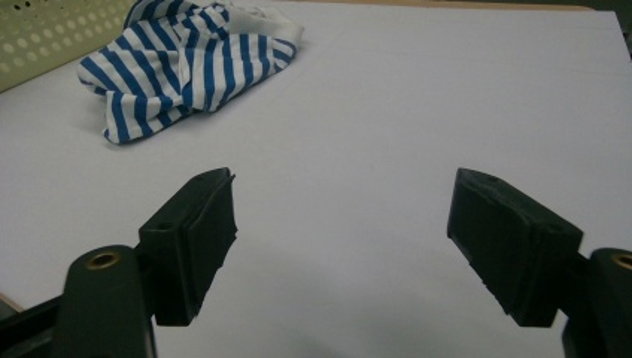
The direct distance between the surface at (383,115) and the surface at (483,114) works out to 76 millimeters.
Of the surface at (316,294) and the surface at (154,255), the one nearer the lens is the surface at (154,255).
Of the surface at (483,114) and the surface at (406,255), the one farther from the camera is the surface at (483,114).
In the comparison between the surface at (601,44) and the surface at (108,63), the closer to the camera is the surface at (108,63).
